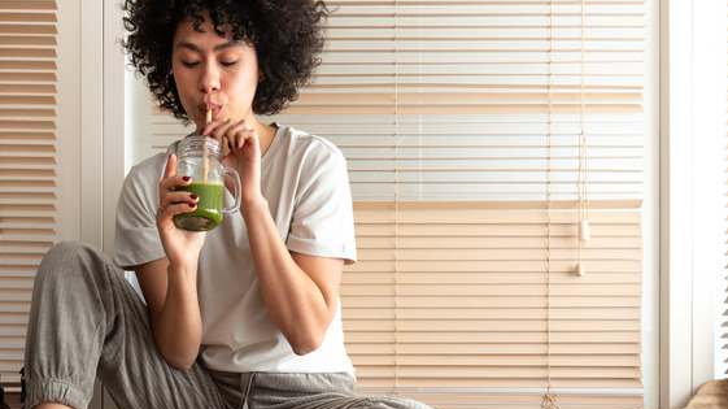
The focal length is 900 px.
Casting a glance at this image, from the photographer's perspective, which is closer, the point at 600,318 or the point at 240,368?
the point at 240,368

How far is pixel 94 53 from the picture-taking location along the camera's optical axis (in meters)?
2.03

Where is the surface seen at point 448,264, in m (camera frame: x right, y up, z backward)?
(0.19, -0.13, -2.02)

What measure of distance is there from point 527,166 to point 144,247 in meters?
0.87

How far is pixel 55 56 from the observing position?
6.68 ft

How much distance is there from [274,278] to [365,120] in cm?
62

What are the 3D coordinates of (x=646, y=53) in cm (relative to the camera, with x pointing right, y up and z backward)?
(65, 35, -205)

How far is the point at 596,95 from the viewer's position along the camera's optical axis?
204 centimetres

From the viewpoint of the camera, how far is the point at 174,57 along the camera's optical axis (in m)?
1.66

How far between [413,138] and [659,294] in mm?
667

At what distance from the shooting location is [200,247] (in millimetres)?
1564

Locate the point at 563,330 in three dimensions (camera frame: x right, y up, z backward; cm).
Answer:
(45, -28, -201)

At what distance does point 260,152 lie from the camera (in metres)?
1.54

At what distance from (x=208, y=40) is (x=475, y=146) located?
2.24 feet

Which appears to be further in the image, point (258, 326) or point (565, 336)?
point (565, 336)

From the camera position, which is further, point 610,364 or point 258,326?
point 610,364

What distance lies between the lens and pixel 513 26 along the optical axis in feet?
6.67

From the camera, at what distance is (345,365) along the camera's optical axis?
1707 mm

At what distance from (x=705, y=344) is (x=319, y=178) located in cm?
97

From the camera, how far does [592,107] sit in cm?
204

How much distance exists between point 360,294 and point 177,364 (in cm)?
52
